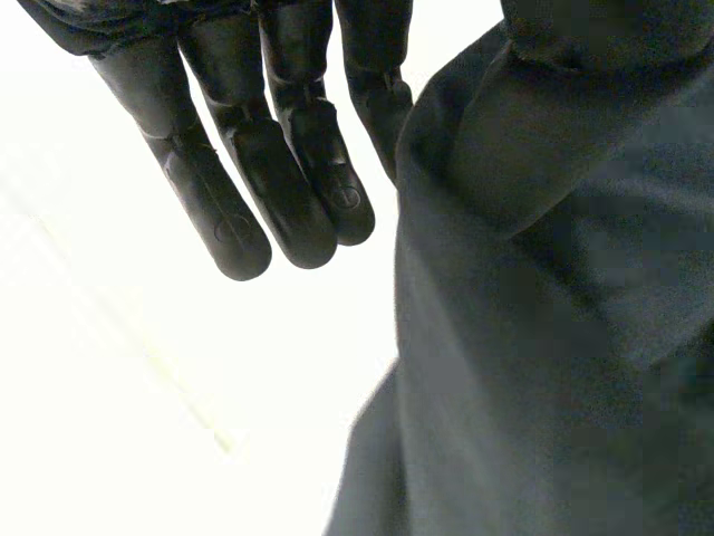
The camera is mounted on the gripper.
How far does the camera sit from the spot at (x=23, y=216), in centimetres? 66 cm
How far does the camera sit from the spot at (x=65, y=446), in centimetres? 58 cm
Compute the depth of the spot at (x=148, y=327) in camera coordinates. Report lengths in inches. 28 in
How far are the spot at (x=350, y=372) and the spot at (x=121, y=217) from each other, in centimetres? 45 cm
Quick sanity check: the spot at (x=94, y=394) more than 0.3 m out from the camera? yep
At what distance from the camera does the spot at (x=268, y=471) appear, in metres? 0.62 m
